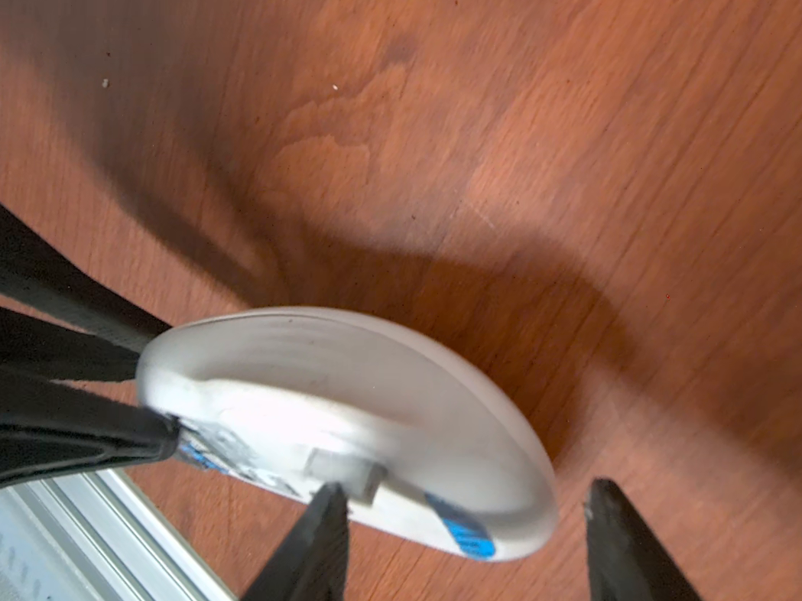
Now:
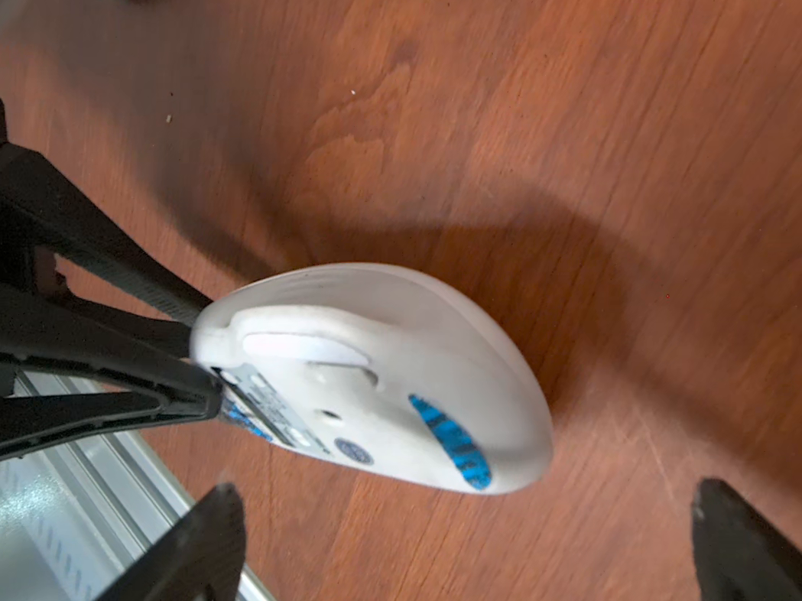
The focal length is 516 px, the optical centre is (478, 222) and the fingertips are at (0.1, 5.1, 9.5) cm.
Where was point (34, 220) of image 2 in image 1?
out of view
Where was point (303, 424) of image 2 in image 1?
[275, 473]
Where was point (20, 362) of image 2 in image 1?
out of view
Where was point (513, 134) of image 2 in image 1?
[523, 163]
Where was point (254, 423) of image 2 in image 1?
[210, 458]
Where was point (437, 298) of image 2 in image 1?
[440, 370]
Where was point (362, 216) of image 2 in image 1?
[341, 227]
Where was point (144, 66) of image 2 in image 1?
[74, 15]
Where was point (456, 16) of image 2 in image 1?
[464, 18]
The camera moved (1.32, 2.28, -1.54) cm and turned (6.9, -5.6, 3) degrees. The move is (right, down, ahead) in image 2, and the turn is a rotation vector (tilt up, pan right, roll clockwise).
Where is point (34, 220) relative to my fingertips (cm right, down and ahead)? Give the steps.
In image 1: out of view, so can't triangulate
Depth by eye ≈ 13.7 cm
Right of the camera = (x − centre x) × depth / focal length = (34 − 478) × 13.7 / 516 = -11.8 cm
Down from the camera = (y − centre y) × depth / focal length = (220 − 222) × 13.7 / 516 = -0.1 cm
From the fingertips = (right, down, depth) − fingertips = (-11.8, -0.1, 13.7) − (0.1, 5.1, 9.5) = (-11.9, -5.2, 4.2) cm
Between the fingers? no
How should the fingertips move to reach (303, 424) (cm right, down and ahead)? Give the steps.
In image 1: (275, 473)
Lens distortion: small
Without the rotation = (275, 473) rotated by (-6.9, 5.6, -3) degrees = (335, 555)
Shift in y = 555 − 424 = 131 px
Pixels from centre = 555 − 222 = 333 px
Depth = (focal length × move down − pixels from centre × move ahead) / shift = (516 × 2.28 − 333 × (-1.54)) / 131 = (1176.48 − (-512.82)) / 131 = 1689.3 / 131 = 12.9 cm
Right of the camera ≈ -4.4 cm
Down from the camera ≈ 4.7 cm
From the fingertips = (right, down, depth) − fingertips = (-4.4, 4.7, 12.9) − (0.1, 5.1, 9.5) = (-4.5, -0.4, 3.4) cm
Between the fingers? no
